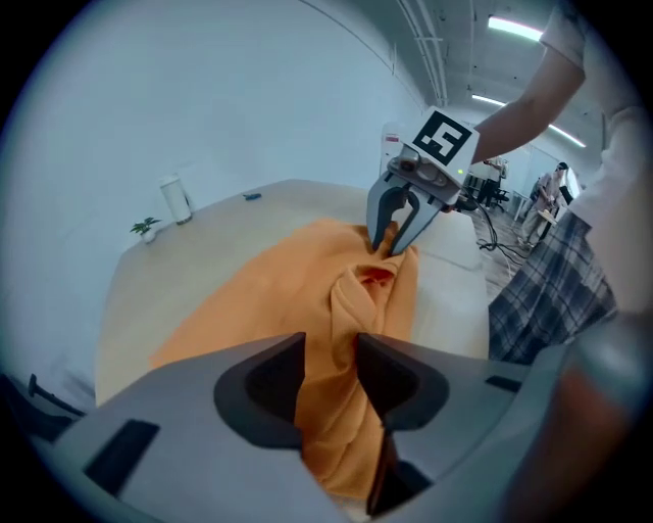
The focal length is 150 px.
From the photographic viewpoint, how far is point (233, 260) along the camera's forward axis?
0.901ft

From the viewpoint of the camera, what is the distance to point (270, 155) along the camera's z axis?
29.60 inches

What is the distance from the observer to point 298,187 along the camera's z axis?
2.377ft

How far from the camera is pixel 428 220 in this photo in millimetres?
178

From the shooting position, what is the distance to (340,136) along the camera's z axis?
1.102m

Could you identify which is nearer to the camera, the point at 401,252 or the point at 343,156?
the point at 401,252

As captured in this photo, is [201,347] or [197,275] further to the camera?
[197,275]

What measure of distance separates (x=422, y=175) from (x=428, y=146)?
1.47 inches

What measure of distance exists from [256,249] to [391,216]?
0.265 m

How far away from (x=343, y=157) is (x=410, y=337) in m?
1.498

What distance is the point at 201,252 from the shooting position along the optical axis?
0.994 feet

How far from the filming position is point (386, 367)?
0.214ft

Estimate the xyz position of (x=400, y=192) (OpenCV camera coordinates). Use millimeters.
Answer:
(103, -99, 203)

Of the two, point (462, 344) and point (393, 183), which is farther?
point (393, 183)

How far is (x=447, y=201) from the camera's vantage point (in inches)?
6.45

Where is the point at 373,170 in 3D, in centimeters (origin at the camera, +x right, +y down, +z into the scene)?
(57.9, -117.9, 180.8)

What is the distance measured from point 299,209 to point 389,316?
424 mm

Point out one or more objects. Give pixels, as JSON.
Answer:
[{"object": "cloth", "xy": [342, 306]}]
